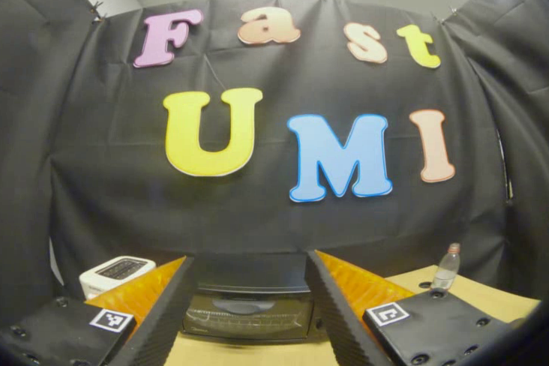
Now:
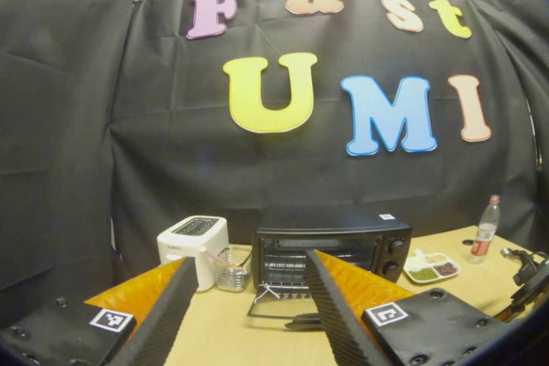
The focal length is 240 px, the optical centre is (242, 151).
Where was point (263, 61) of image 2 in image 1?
[205, 97]
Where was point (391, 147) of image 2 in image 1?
[339, 192]
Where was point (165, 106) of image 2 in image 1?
[103, 139]
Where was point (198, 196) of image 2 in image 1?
[133, 234]
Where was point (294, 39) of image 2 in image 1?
[241, 72]
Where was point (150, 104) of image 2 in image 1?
[89, 136]
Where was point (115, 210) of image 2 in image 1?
[55, 241]
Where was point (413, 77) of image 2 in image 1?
[370, 115]
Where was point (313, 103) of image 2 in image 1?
[253, 146]
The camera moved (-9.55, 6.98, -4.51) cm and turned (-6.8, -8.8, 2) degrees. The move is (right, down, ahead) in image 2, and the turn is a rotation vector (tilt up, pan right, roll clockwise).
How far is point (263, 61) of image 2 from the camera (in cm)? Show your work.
In image 1: (205, 97)
Lens distortion: too large to triangulate
Estimated depth ≈ 86.0 cm
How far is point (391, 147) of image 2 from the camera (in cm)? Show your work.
In image 1: (339, 192)
Lens distortion: too large to triangulate
Estimated depth ≈ 74.0 cm
